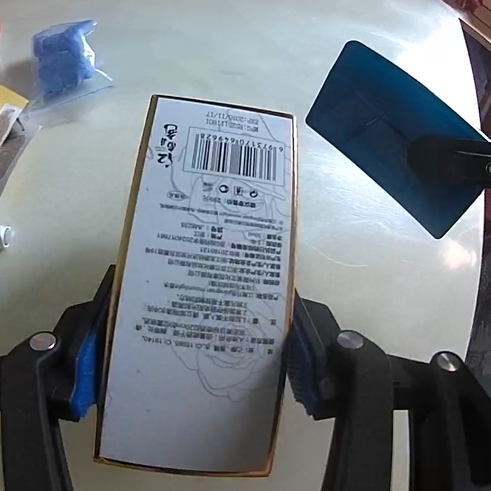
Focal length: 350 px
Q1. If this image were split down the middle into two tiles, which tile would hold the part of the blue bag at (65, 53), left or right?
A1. left

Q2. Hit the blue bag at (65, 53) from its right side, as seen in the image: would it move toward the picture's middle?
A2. no

